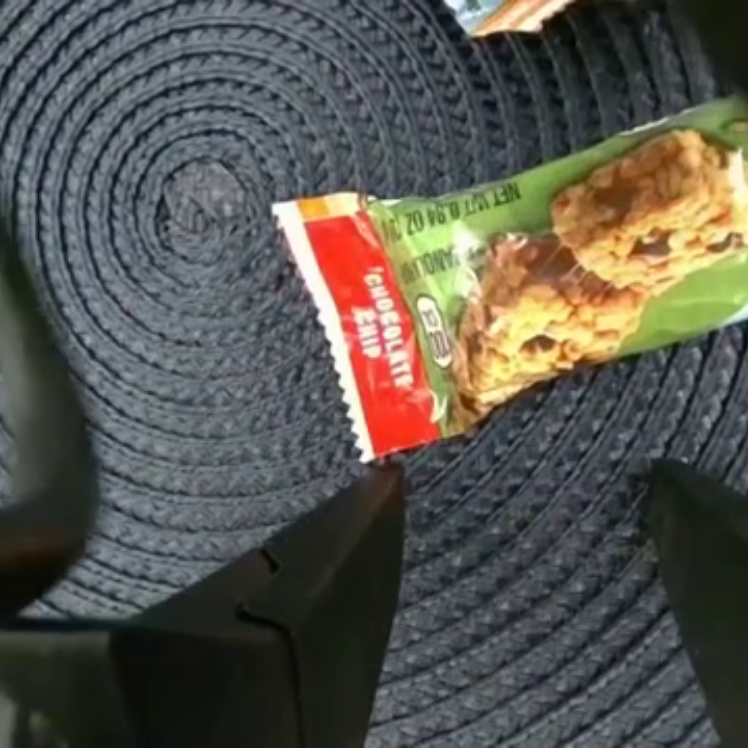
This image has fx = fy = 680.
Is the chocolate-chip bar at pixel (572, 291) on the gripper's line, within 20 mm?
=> No.
